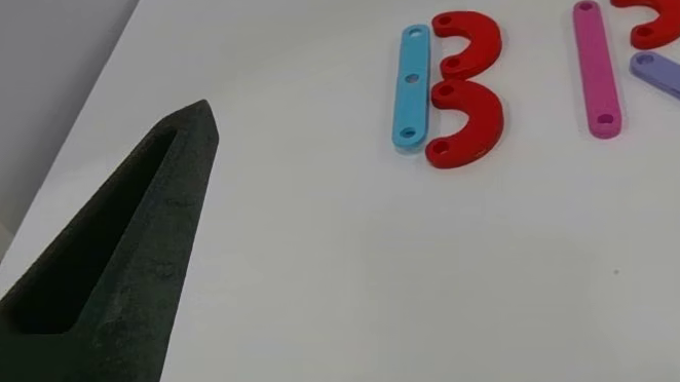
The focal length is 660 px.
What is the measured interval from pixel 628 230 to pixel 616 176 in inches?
1.41

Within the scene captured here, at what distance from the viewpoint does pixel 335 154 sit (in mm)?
409

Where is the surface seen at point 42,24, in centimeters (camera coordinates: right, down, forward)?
(-22.9, -13.1, 54.1)

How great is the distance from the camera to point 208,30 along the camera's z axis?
22.08 inches

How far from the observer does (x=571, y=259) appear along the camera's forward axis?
1.010 feet

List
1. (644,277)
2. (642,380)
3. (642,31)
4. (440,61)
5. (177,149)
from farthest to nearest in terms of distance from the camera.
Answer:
(440,61) → (642,31) → (644,277) → (642,380) → (177,149)

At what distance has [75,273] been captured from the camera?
8.8cm

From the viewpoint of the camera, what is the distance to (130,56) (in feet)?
1.864

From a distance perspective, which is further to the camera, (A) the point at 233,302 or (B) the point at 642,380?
(A) the point at 233,302

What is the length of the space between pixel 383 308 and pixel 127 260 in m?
0.246

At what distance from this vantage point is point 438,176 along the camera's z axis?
0.371 meters

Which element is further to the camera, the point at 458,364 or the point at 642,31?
the point at 642,31

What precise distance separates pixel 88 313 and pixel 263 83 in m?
0.414

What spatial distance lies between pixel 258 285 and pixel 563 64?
0.744 feet

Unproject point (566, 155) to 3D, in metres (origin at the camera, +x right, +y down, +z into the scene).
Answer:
(0.124, -0.019, 0.350)

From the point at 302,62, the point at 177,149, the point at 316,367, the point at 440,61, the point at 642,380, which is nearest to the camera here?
the point at 177,149

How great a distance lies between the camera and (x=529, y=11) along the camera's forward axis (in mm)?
446

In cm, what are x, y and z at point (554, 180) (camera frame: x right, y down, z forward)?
(11.4, -0.6, 34.2)

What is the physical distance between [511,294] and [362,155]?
13.5cm

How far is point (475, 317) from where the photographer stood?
0.306 meters

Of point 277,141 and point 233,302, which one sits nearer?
point 233,302

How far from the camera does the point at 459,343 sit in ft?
0.983

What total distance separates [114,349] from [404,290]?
25.2cm
